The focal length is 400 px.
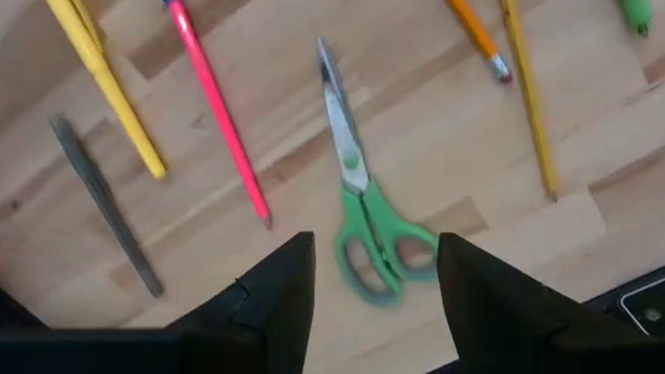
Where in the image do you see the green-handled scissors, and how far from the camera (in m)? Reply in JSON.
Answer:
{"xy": [362, 200], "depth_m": 0.273}

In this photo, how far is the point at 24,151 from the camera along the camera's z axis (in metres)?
0.272

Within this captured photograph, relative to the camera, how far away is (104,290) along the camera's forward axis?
1.040 feet

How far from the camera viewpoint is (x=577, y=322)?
2.34 inches

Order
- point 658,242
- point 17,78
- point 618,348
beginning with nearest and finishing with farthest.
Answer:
point 618,348, point 17,78, point 658,242

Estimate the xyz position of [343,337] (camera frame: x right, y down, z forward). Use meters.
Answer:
(0.009, 0.124, 0.330)

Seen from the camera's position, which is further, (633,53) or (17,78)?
(17,78)

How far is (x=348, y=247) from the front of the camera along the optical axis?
29.4cm

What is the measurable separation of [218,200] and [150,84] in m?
0.086

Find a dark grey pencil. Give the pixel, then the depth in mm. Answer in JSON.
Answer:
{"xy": [105, 207], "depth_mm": 283}

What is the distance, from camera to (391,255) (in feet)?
0.951

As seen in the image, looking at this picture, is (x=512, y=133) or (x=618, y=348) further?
(x=512, y=133)

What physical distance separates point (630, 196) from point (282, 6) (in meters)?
0.264

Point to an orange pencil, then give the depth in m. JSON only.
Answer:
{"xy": [466, 14], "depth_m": 0.224}

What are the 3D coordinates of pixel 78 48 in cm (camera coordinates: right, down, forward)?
(-14.8, -8.1, 23.6)

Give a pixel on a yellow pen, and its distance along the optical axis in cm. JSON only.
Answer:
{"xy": [102, 76], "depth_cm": 24.4}

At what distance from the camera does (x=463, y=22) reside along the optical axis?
0.229 m

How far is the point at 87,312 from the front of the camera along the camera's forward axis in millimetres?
327

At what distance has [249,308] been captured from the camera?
66 mm

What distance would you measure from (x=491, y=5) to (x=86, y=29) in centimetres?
23.5

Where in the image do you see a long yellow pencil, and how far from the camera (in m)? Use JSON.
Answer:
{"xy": [523, 76], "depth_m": 0.239}

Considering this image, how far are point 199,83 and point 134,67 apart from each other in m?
0.041
